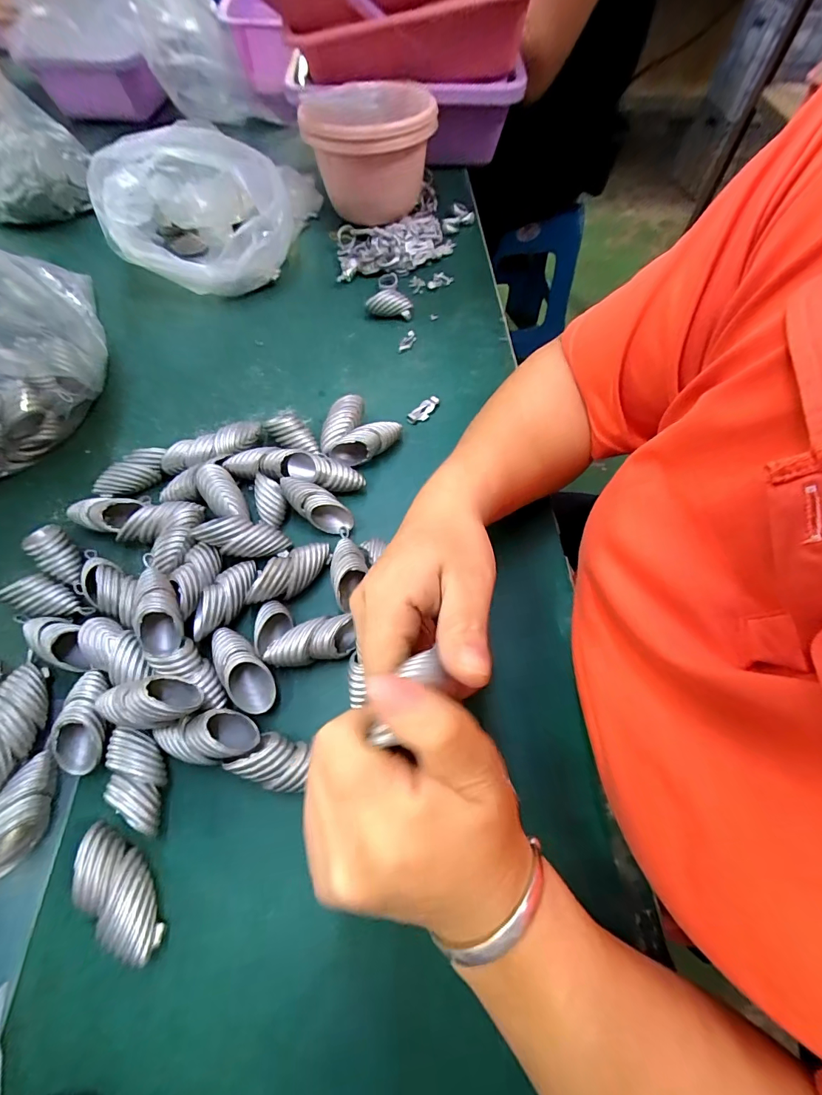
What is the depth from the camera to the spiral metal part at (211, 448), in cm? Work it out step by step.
Edges: (160, 463), (261, 429)
Actual size across the line of sight ≈ 8.9 cm
Size in pixels = sqrt((261 - 160)^2 + (463 - 429)^2) = 107 px
Focal length ≈ 420 px
Distance from the camera = focal length * actual size / size in pixels = 420 * 8.9 / 107 = 34.9 cm
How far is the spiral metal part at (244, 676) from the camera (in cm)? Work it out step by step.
Edges: (220, 628), (265, 713)
Actual size across the line of sight ≈ 6.1 cm
Size in pixels = sqrt((265 - 220)^2 + (713 - 628)^2) = 96 px
Distance from the camera = focal length * actual size / size in pixels = 420 * 6.1 / 96 = 26.7 cm
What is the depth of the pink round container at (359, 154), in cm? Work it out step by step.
Edges: (368, 82), (367, 226)
Actual size across the line of sight ≈ 16.1 cm
Size in pixels = sqrt((368 - 367)^2 + (226 - 82)^2) = 144 px
Distance from the camera = focal length * actual size / size in pixels = 420 * 16.1 / 144 = 47.0 cm
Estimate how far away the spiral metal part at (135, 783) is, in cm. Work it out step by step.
Edges: (144, 733), (129, 826)
Actual size across the line of sight ≈ 5.3 cm
Size in pixels = sqrt((144 - 129)^2 + (826 - 733)^2) = 94 px
Distance from the camera = focal length * actual size / size in pixels = 420 * 5.3 / 94 = 23.7 cm
